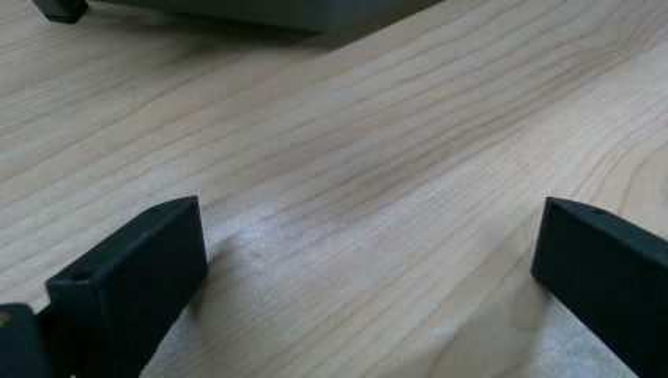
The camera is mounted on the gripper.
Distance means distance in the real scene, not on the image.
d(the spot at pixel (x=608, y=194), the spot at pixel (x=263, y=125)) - 15.5 cm
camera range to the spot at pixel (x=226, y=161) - 15.6 cm
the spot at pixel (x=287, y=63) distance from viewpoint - 18.7 cm
